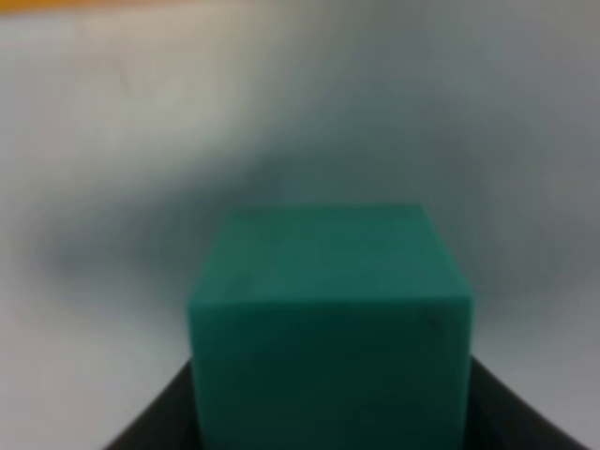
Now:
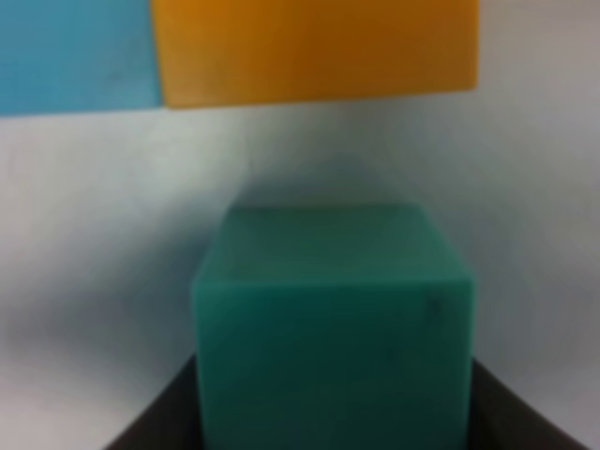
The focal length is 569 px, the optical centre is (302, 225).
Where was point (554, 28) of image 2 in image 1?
out of view
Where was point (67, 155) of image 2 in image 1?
out of view
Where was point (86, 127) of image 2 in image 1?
out of view
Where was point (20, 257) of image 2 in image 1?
out of view
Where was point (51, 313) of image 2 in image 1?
out of view
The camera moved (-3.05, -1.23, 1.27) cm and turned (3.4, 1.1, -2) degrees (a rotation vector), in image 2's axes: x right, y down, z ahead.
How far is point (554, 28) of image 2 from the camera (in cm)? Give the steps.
Same point in image 1: out of view, so can't triangulate
Depth ≈ 10.8 cm
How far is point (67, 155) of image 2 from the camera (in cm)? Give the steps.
Same point in image 1: out of view, so can't triangulate
Depth ≈ 11.2 cm
